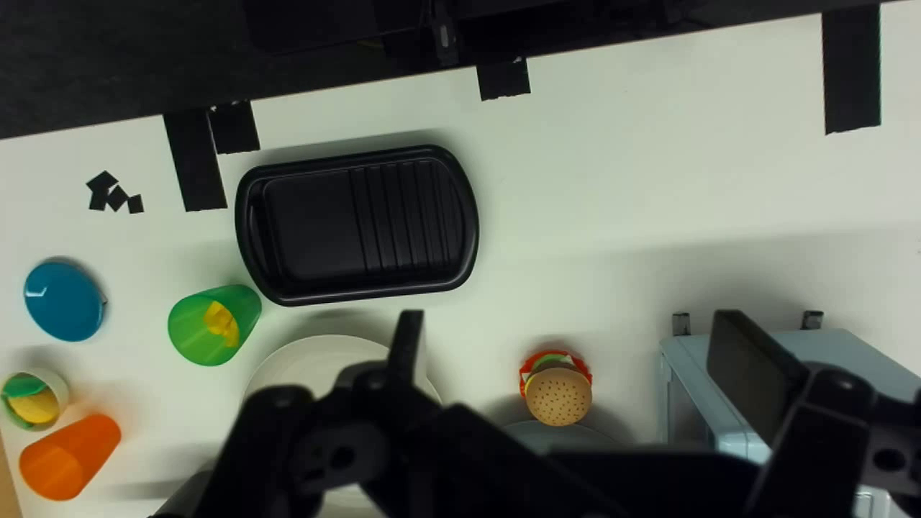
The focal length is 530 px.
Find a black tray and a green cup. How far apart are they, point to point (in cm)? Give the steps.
Black tray: pixel (360, 221), depth: about 57.1 cm
Green cup: pixel (212, 319), depth: about 55.2 cm
Offset across the image: about 18.2 cm
Depth offset = 57.1 - 55.2 = 1.9 cm
Distance = sqrt(offset across the image^2 + depth offset^2) = sqrt(18.2^2 + 1.9^2) = 18.3 cm
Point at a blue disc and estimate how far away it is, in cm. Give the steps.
Position in the image: (65, 301)
Edges: (32, 270), (94, 332)
Span in pixels = sqrt((94 - 32)^2 + (332 - 270)^2) = 88 px
True span: about 9.7 cm
Distance from the camera = focal length * true span / span in pixels = 530 * 9.7 / 88 = 58.4 cm
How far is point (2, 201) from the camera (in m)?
0.60
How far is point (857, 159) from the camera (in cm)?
51.6
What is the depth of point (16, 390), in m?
0.62
